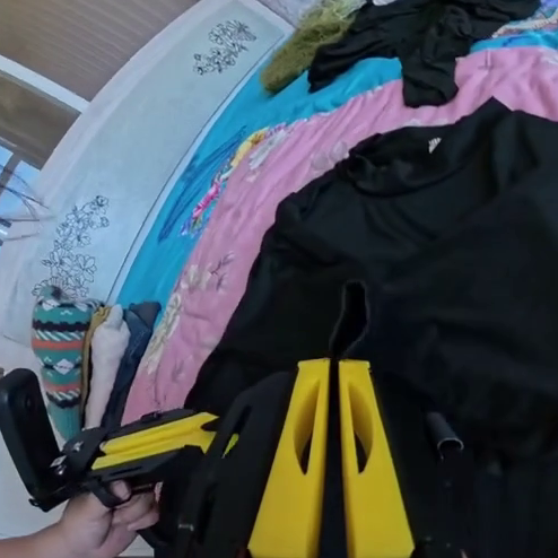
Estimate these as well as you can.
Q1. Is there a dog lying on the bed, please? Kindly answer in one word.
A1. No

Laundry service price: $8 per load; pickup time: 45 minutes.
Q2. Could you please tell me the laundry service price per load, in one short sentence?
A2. The laundry service price is $8 per load.

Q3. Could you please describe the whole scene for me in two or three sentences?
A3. A black garment is spread out on a bed with pink and bright blue floral bedding, and a gripper with yellow fingers reaches toward it. A hand holds a second black and yellow gripper at the lower left, near some rolled or folded fabric items. Behind them is a pale headboard decorated with dark floral line drawings, and another dark garment lies near the top.

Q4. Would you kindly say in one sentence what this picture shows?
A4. The picture shows black and yellow grippers being used around a black garment laid out on a colorful bed.

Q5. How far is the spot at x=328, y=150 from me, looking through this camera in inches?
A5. Approximately 20.2 inches

